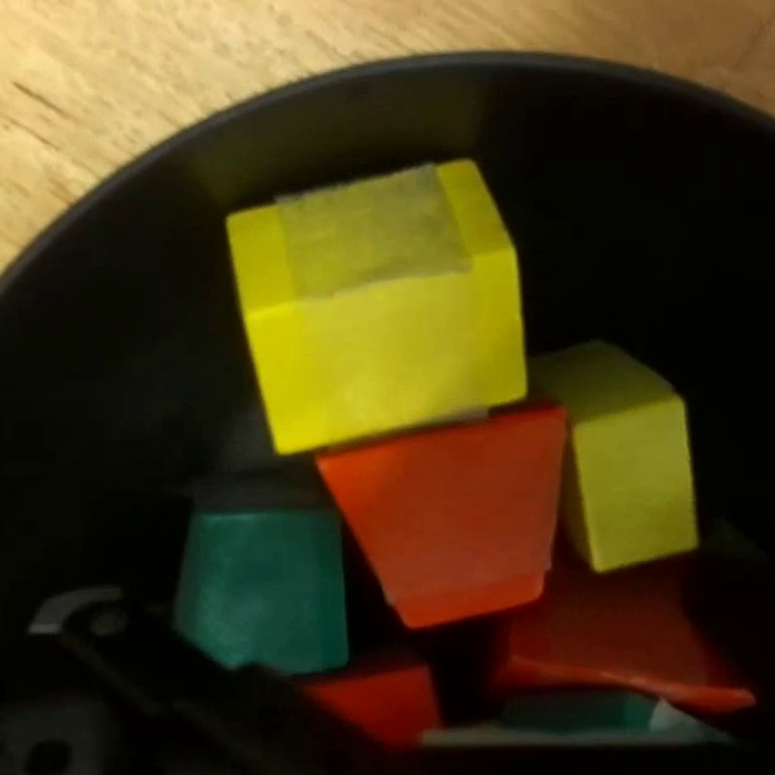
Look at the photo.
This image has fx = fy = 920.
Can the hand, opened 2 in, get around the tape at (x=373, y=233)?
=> Yes.
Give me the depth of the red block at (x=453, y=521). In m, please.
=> Roughly 0.147 m.
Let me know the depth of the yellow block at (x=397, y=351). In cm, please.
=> Roughly 13.1 cm.
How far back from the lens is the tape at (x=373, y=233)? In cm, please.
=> Roughly 13.0 cm.
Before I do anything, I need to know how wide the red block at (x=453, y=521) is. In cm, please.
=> Roughly 3.4 cm.
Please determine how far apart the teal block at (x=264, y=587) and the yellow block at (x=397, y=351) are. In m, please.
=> Roughly 0.051 m.
